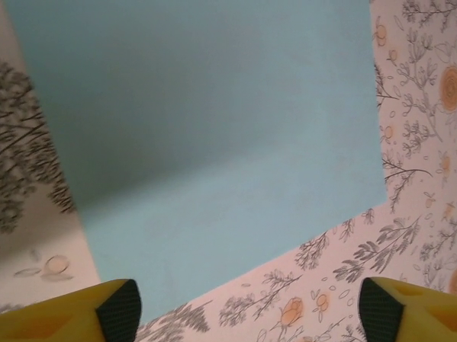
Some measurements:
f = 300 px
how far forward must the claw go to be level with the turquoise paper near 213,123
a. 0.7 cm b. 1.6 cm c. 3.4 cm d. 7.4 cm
d

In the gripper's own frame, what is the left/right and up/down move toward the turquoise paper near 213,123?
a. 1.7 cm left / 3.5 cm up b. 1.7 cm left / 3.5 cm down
a

